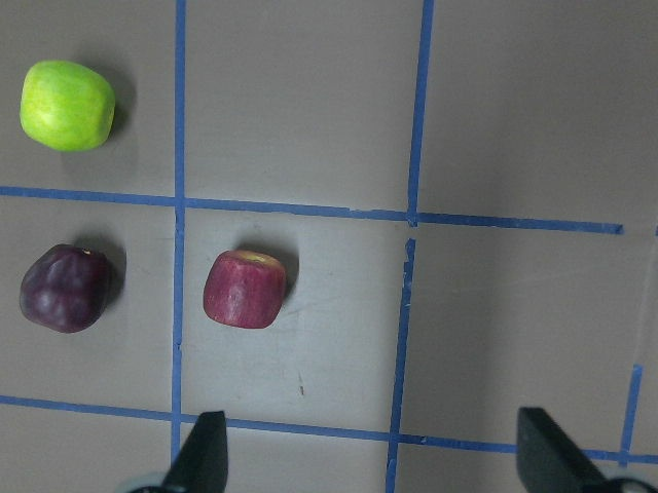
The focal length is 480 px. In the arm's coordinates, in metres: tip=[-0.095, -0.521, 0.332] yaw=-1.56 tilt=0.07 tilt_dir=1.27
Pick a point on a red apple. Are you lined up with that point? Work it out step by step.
Red apple: at (245, 291)
Going straight down, the gripper lands at: (366, 273)
Error right in the image ≈ -0.110 m
Error up in the image ≈ -0.005 m
Image right, in the arm's axes = (cos(yaw), sin(yaw)) = (cos(-1.56), sin(-1.56)) = (0.011, -1.000)
Image up, in the arm's axes = (-sin(yaw), cos(yaw)) = (1.000, 0.011)
Move = error right × image right + error up × image up = -0.110 × (0.011, -1.000) + (-0.005) × (1.000, 0.011) = (-0.006, 0.110) m
Goal = tip + move = (-0.095, -0.521) + (-0.006, 0.110) = (-0.101, -0.411) m
Length of the move = √((-0.006)² + 0.110²) = 0.110 m
Lined up (within 0.02 m)? 0.110 ≥ 0.02, so no
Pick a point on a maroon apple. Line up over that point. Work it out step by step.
Maroon apple: at (65, 289)
Going straight down, the gripper lands at: (366, 273)
Error right in the image ≈ -0.286 m
Error up in the image ≈ -0.003 m
Image right, in the arm's axes = (cos(yaw), sin(yaw)) = (cos(-1.56), sin(-1.56)) = (0.011, -1.000)
Image up, in the arm's axes = (-sin(yaw), cos(yaw)) = (1.000, 0.011)
Move = error right × image right + error up × image up = -0.286 × (0.011, -1.000) + (-0.003) × (1.000, 0.011) = (-0.006, 0.286) m
Goal = tip + move = (-0.095, -0.521) + (-0.006, 0.286) = (-0.101, -0.235) m
Length of the move = √((-0.006)² + 0.286²) = 0.286 m
Lined up to begin with (within 0.02 m)? 0.286 ≥ 0.02, so no
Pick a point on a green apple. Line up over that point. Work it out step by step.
Green apple: at (67, 106)
Going straight down, the gripper lands at: (366, 273)
Error right in the image ≈ -0.260 m
Error up in the image ≈ 0.164 m
Image right, in the arm's axes = (cos(yaw), sin(yaw)) = (cos(-1.56), sin(-1.56)) = (0.011, -1.000)
Image up, in the arm's axes = (-sin(yaw), cos(yaw)) = (1.000, 0.011)
Move = error right × image right + error up × image up = -0.260 × (0.011, -1.000) + 0.164 × (1.000, 0.011) = (0.161, 0.262) m
Goal = tip + move = (-0.095, -0.521) + (0.161, 0.262) = (0.066, -0.259) m
Length of the move = √(0.161² + 0.262²) = 0.308 m
Lined up to begin with (within 0.02 m)? 0.308 ≥ 0.02, so no
